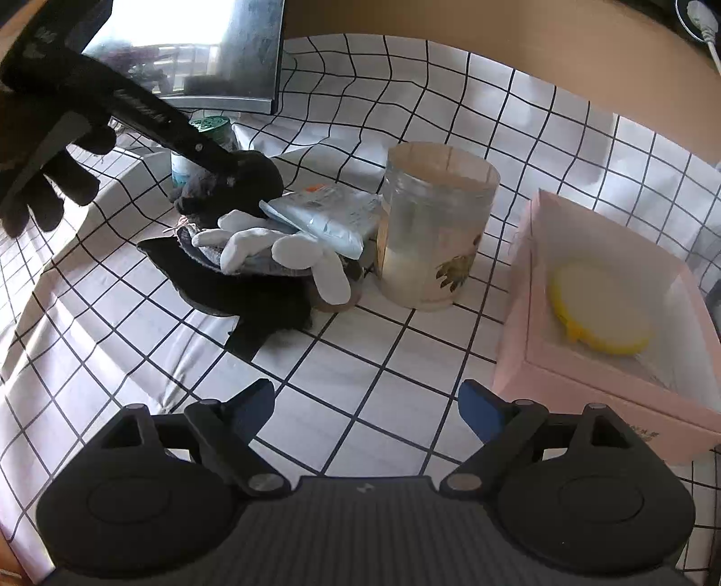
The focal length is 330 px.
Which one is closer to the lens, the wipes packet near x=329, y=212 or the checked cloth near x=361, y=361, in this image? Answer in JSON.

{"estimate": "checked cloth"}

Which one is closer to the lens, the dark cloth near x=253, y=293 or the yellow round sponge near x=600, y=311, in this image? Answer in JSON.

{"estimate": "dark cloth"}

Which one is closer to the lens, the spot at pixel x=432, y=567 or the white-fingered glove near x=275, y=248, in this image? Answer in JSON.

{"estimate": "spot at pixel x=432, y=567"}

Which one is closer to the lens, the spot at pixel x=441, y=75 or the spot at pixel x=472, y=233, in this image? Answer in JSON.

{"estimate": "spot at pixel x=472, y=233"}

Which one is closer to the lens, the spot at pixel x=146, y=78 or the spot at pixel x=263, y=49, in this image? Answer in JSON.

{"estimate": "spot at pixel x=263, y=49"}

Which one is closer to the lens, the spot at pixel x=146, y=217 or the spot at pixel x=239, y=50, in this image? Answer in JSON.

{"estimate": "spot at pixel x=239, y=50"}

what is distance between the dark cloth near x=253, y=293 and the checked cloth near x=361, y=361
(in centimeters) Answer in JSON.

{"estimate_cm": 8.1}

